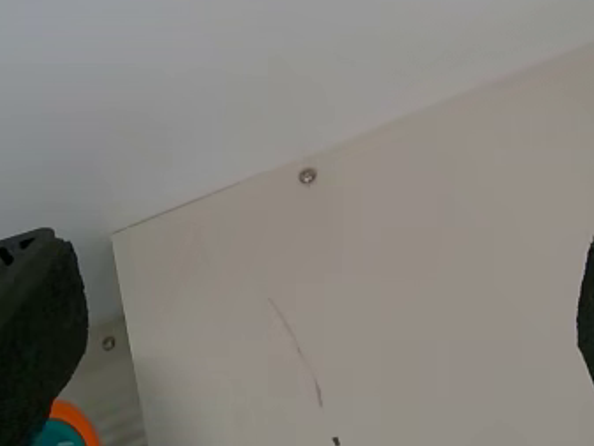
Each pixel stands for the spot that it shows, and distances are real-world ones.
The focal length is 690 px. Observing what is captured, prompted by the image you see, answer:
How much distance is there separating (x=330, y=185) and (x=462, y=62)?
0.466ft

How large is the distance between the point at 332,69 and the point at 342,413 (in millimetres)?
239

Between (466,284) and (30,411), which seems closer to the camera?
(30,411)

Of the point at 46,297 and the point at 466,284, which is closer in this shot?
the point at 46,297

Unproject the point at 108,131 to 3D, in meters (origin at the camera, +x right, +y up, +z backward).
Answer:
(-0.126, 0.063, -0.480)

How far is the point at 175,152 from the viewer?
1.703 ft

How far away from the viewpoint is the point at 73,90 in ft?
1.450

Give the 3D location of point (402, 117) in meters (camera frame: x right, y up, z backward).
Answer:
(0.087, 0.087, -0.556)

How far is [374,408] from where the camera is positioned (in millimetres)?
470

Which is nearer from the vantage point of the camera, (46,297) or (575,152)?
(46,297)

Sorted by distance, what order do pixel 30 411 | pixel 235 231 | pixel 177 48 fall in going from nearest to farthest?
pixel 30 411 < pixel 177 48 < pixel 235 231

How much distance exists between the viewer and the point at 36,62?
0.416 metres

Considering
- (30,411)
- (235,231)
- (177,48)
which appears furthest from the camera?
(235,231)

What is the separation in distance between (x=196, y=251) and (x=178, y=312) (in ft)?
0.166

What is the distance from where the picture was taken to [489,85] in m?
0.549

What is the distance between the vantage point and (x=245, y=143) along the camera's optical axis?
0.532 m

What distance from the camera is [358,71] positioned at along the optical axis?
49.5cm

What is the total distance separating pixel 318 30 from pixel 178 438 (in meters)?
0.296

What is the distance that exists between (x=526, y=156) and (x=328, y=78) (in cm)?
16.4

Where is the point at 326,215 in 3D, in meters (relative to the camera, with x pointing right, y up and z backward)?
(0.024, 0.006, -0.540)

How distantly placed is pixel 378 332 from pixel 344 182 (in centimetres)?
12.5

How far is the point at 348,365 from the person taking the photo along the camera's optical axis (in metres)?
0.487

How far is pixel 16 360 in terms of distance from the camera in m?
0.098
